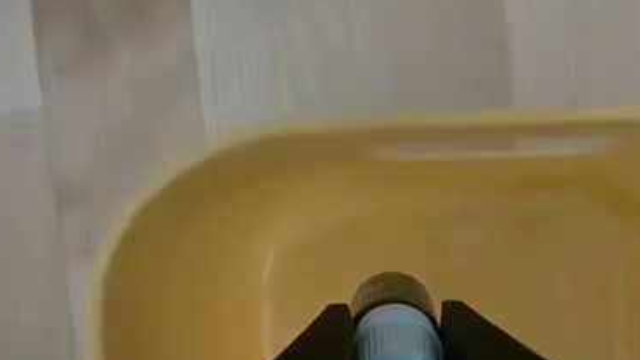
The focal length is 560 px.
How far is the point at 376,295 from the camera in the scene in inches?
3.93

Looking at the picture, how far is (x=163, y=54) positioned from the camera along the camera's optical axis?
172 mm

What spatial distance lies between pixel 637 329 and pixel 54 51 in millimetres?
193

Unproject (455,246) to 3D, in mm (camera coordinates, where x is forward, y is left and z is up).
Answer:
(164, -41, -20)

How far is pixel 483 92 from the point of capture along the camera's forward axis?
168 mm

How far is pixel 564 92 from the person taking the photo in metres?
0.167

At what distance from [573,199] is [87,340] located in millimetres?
153

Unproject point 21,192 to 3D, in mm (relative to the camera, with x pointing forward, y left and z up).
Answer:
(173, 90, -4)

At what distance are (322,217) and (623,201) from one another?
88 millimetres

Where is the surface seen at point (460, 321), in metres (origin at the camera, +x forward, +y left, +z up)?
(0.091, -0.024, -0.023)

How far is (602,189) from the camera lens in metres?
0.160

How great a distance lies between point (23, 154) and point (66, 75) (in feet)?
0.089

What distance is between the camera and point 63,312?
17.1cm

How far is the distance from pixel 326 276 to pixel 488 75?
0.253ft

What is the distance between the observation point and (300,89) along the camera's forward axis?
17.0cm

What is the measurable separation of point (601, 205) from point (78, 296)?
0.160 m

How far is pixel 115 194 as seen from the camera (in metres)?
0.172

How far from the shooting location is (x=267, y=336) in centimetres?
16.5
